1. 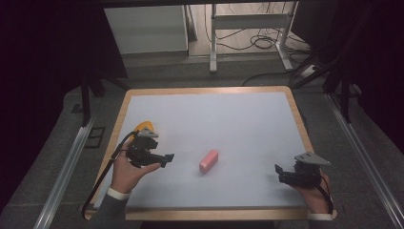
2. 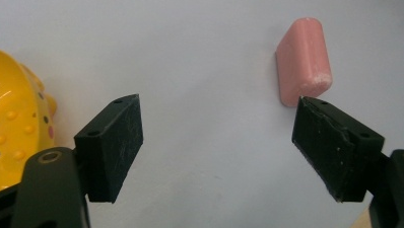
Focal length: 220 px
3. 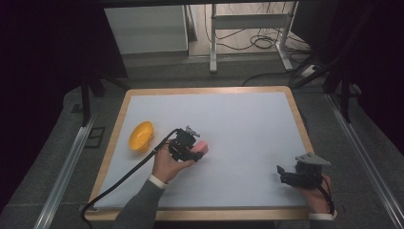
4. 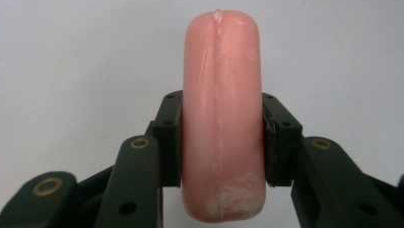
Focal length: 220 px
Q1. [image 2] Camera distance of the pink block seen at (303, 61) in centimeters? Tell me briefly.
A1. The pink block seen at (303, 61) sits about 19.7 centimetres away.

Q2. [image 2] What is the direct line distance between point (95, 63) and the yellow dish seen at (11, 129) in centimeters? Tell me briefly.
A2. roughly 9.7 centimetres

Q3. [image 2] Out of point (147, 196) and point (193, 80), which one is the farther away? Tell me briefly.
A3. Point (193, 80), by depth.

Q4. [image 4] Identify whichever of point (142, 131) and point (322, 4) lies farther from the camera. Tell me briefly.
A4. Point (322, 4).

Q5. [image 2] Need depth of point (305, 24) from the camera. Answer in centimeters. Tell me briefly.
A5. Close to 21.0 centimetres.

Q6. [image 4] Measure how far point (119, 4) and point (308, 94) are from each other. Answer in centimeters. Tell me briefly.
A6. Approximately 18.0 centimetres.

